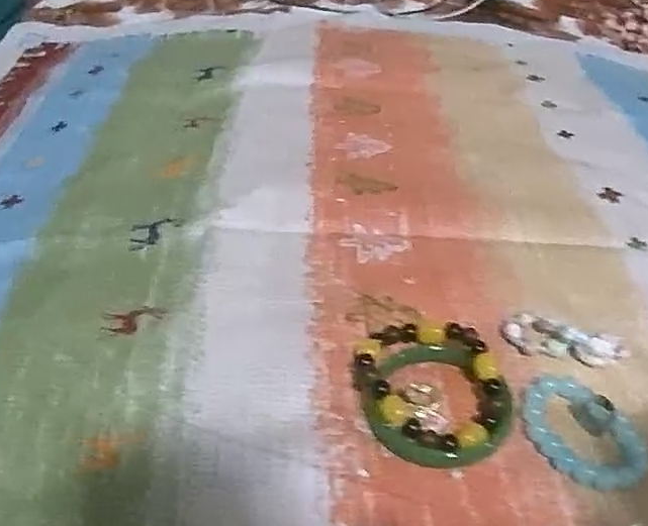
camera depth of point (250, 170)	46.3 centimeters.
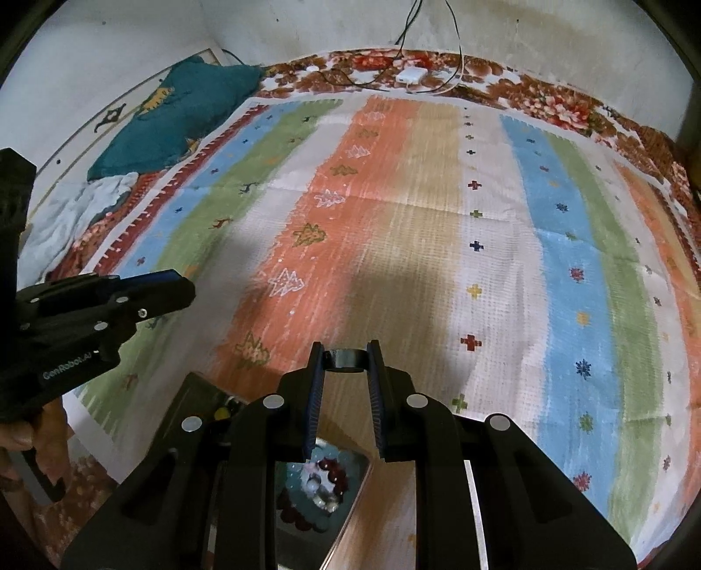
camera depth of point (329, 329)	24.7 centimeters.
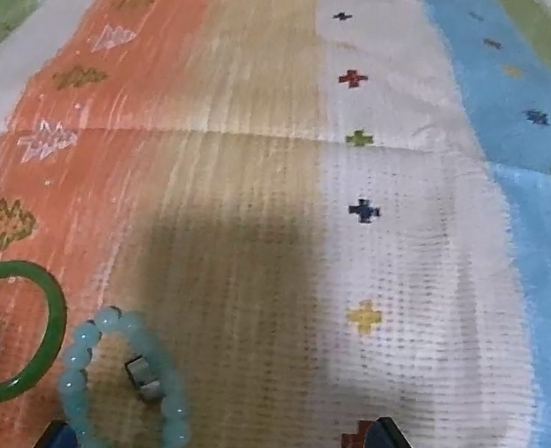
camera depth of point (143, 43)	32.8 centimeters.
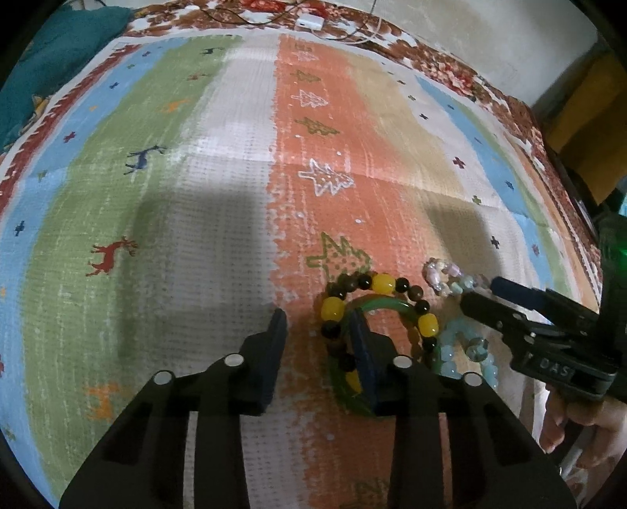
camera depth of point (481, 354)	14.4 centimeters.
